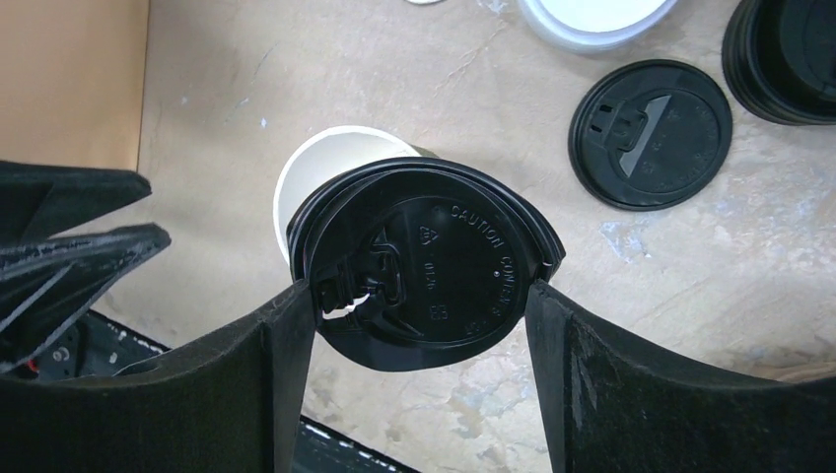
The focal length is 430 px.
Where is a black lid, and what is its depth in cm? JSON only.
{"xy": [652, 120], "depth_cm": 24.6}
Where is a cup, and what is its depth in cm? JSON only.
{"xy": [343, 148], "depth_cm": 19.9}
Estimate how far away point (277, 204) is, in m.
0.21
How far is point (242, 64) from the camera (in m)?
0.31
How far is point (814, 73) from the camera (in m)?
0.20
